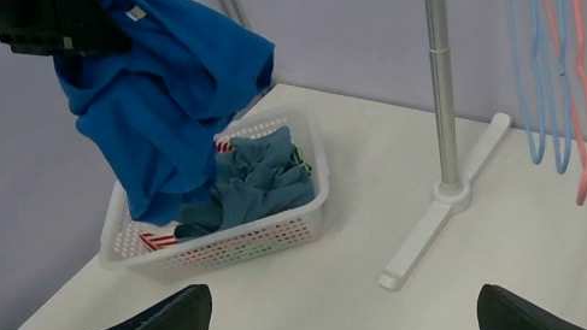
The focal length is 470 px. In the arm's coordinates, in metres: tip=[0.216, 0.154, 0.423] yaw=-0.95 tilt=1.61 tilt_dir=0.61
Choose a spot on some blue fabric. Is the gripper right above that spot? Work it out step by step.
Blue fabric: pixel (152, 104)
Spot straight below the gripper: below the picture
Offset right in the picture ≈ -0.218 m
Offset up in the picture ≈ 0.322 m
Picture right, in the arm's axes = (cos(yaw), sin(yaw)) = (cos(-0.95), sin(-0.95)) = (0.582, -0.813)
Picture up, in the arm's axes = (-sin(yaw), cos(yaw)) = (0.813, 0.582)
Move = offset right × picture right + offset up × picture up = -0.218 × (0.582, -0.813) + 0.322 × (0.813, 0.582) = (0.135, 0.365) m
Goal = tip + move = (0.216, 0.154) + (0.135, 0.365) = (0.351, 0.519) m
Length of the move = √(0.135² + 0.365²) = 0.389 m
Lined up (within 0.02 m)? 0.389 ≥ 0.02, so no
